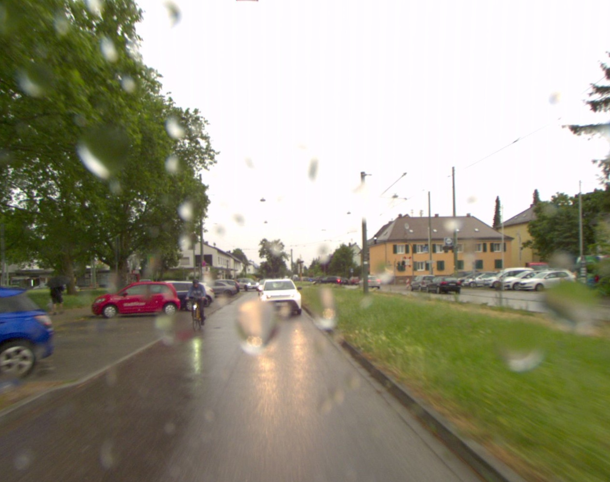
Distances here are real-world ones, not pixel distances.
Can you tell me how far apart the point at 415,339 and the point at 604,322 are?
701 cm

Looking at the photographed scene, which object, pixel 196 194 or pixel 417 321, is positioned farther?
pixel 196 194

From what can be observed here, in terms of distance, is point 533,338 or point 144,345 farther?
point 144,345

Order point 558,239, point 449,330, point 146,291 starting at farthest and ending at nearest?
1. point 558,239
2. point 146,291
3. point 449,330

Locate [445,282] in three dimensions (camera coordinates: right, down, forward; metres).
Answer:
(10.97, 3.43, 35.91)

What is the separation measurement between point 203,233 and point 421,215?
4452cm

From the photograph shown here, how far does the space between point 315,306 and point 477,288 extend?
25.4 metres

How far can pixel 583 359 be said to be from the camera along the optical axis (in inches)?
255

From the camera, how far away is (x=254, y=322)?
16134 mm

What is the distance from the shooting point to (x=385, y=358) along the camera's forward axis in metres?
7.45

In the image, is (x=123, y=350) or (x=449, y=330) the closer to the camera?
(x=123, y=350)

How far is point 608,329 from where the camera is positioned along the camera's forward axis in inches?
480

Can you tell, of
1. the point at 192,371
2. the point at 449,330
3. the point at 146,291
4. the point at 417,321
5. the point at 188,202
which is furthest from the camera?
the point at 188,202

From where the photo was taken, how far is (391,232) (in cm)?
7166

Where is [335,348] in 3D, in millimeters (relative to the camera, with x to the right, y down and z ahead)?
(653, 2516, 10081)

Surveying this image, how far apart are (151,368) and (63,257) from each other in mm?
25526

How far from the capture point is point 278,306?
56.6 ft

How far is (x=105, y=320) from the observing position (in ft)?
55.2

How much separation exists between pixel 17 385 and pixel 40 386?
33 centimetres

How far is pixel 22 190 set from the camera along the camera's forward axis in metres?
31.3

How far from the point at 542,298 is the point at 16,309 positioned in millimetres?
28546

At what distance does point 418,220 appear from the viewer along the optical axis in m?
74.9

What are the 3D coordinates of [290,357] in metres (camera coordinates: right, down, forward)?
(-0.35, 2.45, 9.02)
